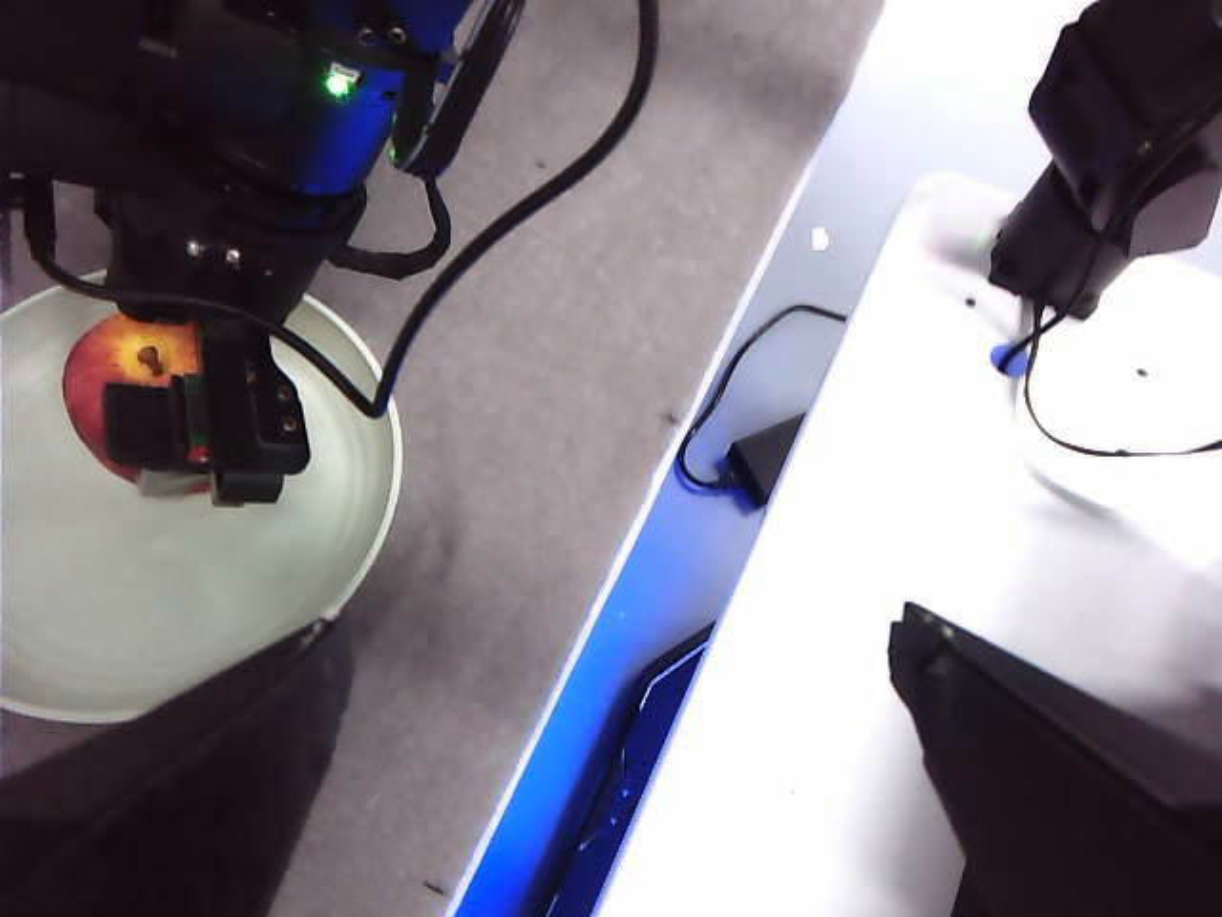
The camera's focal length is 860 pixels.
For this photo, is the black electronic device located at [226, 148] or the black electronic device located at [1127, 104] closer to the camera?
the black electronic device located at [226, 148]
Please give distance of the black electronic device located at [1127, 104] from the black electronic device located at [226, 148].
~319mm
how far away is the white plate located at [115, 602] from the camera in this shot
~354mm
